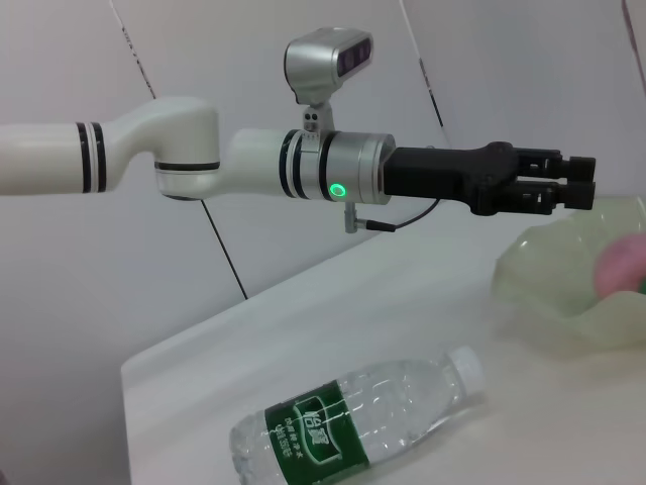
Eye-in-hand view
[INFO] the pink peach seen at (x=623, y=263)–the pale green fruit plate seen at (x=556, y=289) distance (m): 0.068
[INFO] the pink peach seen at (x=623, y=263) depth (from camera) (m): 0.470
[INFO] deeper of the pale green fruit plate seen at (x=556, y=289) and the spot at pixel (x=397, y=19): spot at pixel (x=397, y=19)
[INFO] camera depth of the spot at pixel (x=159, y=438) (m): 0.586
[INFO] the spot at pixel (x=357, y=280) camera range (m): 0.806
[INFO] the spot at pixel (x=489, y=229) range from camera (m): 0.807
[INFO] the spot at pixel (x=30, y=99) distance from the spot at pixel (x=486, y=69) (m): 0.600
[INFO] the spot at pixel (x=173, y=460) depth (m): 0.535
